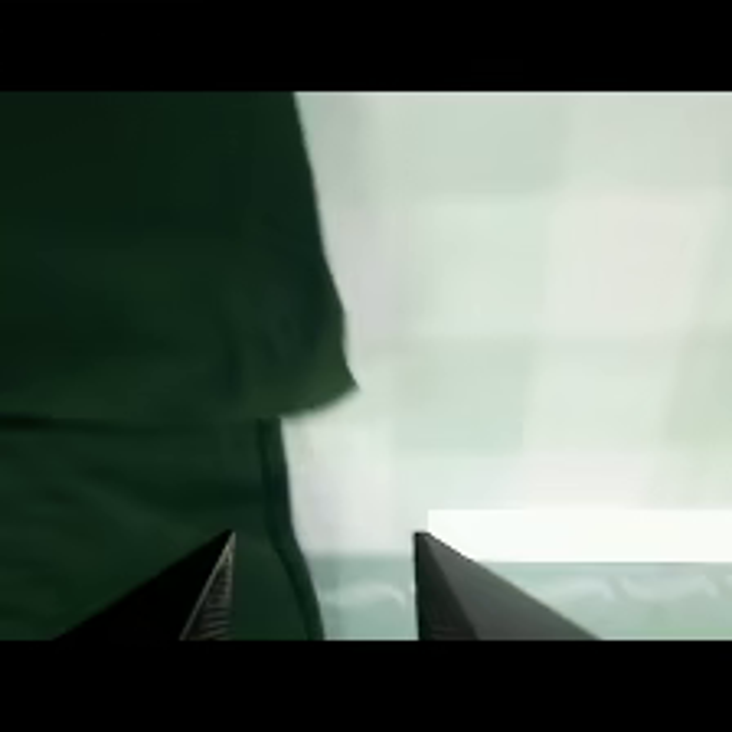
Is point (217,583) nearer the camera than point (233,383), or is it the reverse? Reply in plain English.
Answer: Point (217,583), by the look of it.
Which of point (580,442) and point (678,233) is at the greater distance from the camera? Reply in plain English.
Answer: My answer is point (580,442).
Given 0.4 metres, is point (21,423) nearer the camera than that?
Answer: Yes
What's the 3D distance point (21,423) to point (580,442) in metres? Round it. Reply in plain English.
Answer: roughly 0.18 metres
I want to know how far point (615,272) is from the camera. (in metres) Round it. Reply in plain English.
Answer: 0.21 metres, roughly.
Camera-to-point (191,295) range in metres? Round it. Reply in plain English.
Answer: Roughly 0.21 metres.
